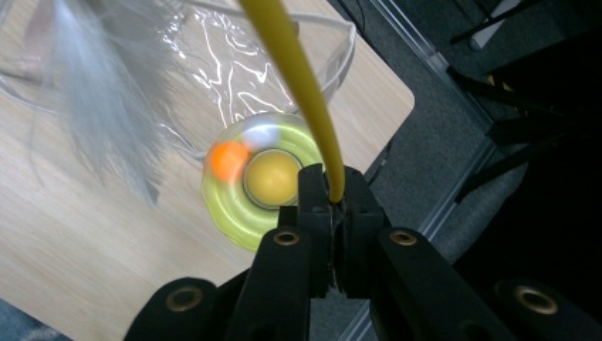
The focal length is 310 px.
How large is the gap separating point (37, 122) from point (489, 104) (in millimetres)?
1573

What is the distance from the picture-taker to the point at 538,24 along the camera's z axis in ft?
4.779

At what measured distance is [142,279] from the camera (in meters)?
0.417

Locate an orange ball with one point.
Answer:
[229,159]

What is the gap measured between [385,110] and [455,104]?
3.254 ft

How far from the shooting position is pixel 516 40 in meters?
1.422

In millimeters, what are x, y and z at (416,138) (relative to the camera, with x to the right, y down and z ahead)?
(489, -137, 1286)

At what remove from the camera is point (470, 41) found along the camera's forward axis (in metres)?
1.333

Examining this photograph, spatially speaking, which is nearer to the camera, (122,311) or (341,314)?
(122,311)

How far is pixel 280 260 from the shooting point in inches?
2.61

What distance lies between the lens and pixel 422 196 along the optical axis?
1.296 meters

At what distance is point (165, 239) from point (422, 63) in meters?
1.240

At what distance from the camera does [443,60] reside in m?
1.318

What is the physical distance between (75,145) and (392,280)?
1.493 feet

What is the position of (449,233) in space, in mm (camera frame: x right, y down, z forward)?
(650, 271, 1333)

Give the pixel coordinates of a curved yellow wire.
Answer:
(305, 78)

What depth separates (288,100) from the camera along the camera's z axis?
1.556ft

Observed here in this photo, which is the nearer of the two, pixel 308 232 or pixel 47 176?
pixel 308 232
